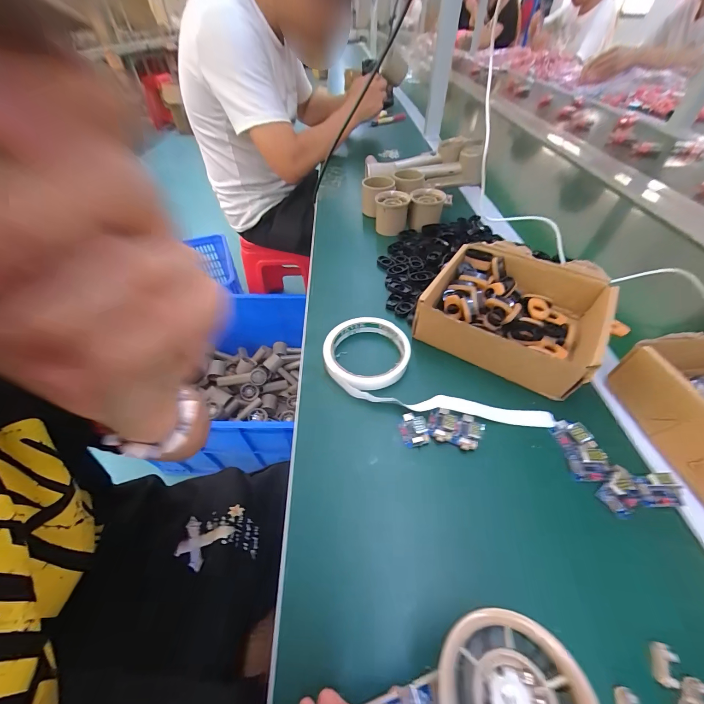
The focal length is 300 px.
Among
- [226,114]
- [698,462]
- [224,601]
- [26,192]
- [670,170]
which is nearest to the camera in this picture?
[26,192]

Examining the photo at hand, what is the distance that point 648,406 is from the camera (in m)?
0.259

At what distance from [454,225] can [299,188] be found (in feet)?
1.757

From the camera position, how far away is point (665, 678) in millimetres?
170

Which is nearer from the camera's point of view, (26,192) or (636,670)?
(26,192)

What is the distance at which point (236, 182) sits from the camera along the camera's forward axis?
2.687ft

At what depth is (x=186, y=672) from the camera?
270 mm

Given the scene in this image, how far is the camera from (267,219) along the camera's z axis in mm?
928

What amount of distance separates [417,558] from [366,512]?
49 mm

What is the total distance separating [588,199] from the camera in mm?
1253

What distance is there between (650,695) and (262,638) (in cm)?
39.7

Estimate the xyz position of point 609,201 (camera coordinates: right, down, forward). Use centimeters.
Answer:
(101.8, -59.6, 118.1)

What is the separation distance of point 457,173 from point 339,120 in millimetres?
315

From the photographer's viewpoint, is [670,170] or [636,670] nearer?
[636,670]

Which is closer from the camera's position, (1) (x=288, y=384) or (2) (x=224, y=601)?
(2) (x=224, y=601)

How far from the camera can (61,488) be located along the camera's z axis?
21.4 cm

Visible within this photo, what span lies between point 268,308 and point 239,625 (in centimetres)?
82.3

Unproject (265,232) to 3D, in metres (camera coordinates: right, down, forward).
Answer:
(-0.274, -0.377, 0.944)

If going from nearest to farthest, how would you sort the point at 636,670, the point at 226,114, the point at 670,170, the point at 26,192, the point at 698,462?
the point at 26,192, the point at 636,670, the point at 698,462, the point at 226,114, the point at 670,170

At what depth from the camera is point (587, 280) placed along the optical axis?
0.332 metres

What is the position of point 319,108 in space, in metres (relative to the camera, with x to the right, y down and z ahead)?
(-0.097, -0.723, 0.889)

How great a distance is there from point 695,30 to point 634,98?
443mm

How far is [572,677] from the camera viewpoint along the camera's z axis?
121 millimetres
